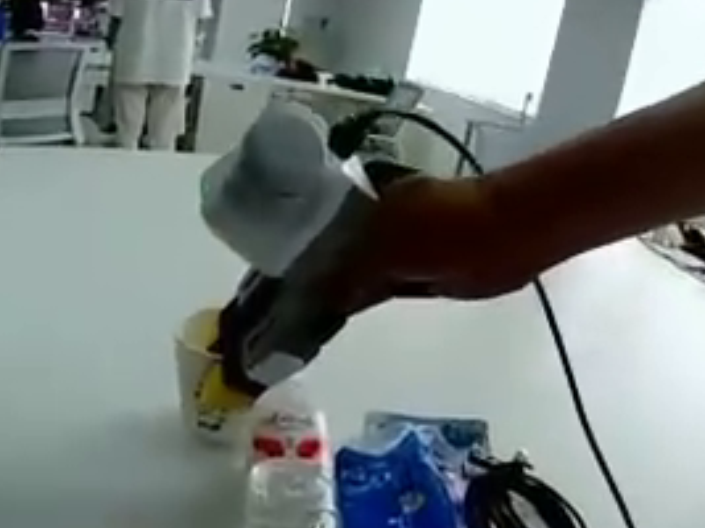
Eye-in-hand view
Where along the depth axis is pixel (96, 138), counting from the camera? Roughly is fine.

Close to 280 centimetres.

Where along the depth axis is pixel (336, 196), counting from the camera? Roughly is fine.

Close to 25 centimetres.

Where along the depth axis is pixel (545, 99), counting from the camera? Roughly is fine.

Close to 332 centimetres.

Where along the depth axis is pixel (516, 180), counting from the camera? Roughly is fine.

Close to 25 centimetres.

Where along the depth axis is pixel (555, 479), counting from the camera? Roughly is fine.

Close to 43 centimetres.

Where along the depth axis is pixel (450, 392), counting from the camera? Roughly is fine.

Close to 52 centimetres.

